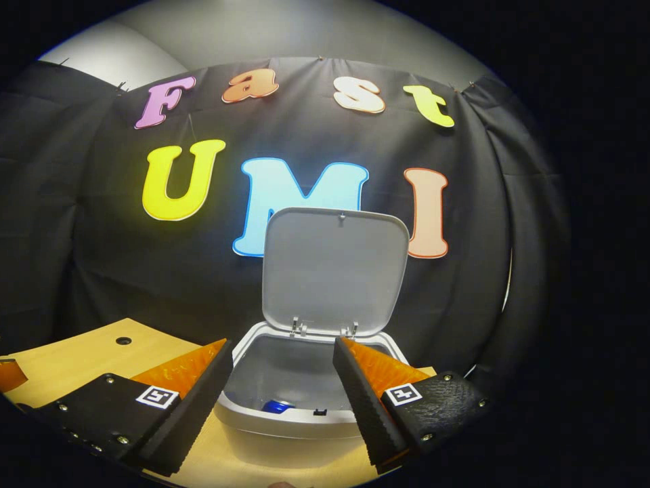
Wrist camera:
Looking through the camera, the spot at pixel x=313, y=338 is about 27.9 centimetres away.
In camera coordinates, the spot at pixel x=132, y=223 has a depth of 47.0 centimetres.
Along the camera's viewing axis, the spot at pixel x=427, y=217 is 57.2 centimetres out.
The spot at pixel x=189, y=330 lies at roughly 51.0 centimetres from the camera.
The distance separating the spot at pixel x=303, y=159 and the spot at pixel x=163, y=322 is roughly 71.0 centimetres.
From the viewpoint of this photo, the spot at pixel x=213, y=146 is 51.2 centimetres away.
